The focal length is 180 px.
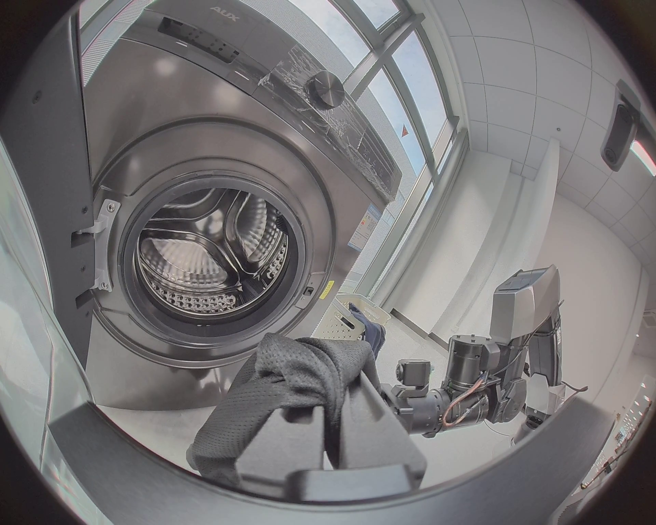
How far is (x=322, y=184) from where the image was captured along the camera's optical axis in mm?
291

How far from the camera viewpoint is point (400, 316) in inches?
87.20

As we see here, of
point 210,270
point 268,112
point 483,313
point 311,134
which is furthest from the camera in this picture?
point 483,313

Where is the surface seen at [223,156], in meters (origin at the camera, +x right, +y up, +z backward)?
(-0.135, 0.138, -0.188)

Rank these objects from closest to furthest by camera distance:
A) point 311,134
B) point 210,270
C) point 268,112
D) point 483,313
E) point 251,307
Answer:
point 268,112 < point 311,134 < point 251,307 < point 210,270 < point 483,313

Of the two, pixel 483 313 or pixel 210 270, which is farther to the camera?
pixel 483 313

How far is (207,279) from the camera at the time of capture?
1.700ft

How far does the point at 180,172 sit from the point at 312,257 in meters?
0.275

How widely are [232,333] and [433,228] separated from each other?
2.478m

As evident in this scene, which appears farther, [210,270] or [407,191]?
[407,191]

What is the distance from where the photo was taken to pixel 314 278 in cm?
40.0

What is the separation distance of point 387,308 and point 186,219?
7.530ft

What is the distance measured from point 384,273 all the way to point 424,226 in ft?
2.576

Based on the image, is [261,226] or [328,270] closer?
[328,270]

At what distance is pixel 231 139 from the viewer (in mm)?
182

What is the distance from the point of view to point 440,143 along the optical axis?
1773mm

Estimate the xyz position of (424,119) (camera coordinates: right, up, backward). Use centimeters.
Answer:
(103.4, 152.7, -141.6)

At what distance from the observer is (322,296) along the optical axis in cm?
43.6

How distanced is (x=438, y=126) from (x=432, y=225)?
4.223 feet

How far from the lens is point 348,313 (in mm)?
742

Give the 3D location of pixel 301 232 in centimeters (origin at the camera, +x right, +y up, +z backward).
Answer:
(-4.7, 5.4, -31.5)

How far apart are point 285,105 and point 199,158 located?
0.433ft

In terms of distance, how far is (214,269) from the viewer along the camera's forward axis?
1.712 ft
